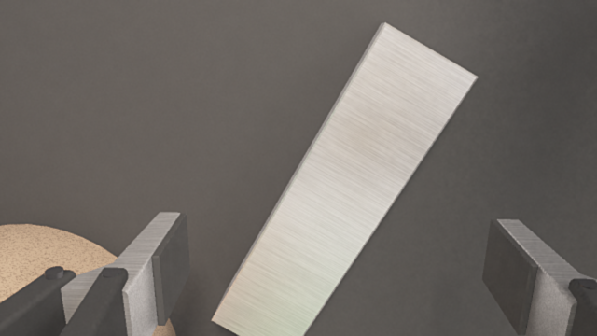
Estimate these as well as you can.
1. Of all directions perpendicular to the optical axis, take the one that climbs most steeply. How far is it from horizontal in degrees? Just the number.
18
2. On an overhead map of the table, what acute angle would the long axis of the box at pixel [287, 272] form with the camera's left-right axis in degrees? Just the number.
61
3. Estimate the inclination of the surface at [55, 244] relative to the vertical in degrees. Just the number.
17
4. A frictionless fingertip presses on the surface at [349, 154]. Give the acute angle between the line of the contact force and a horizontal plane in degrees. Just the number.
90
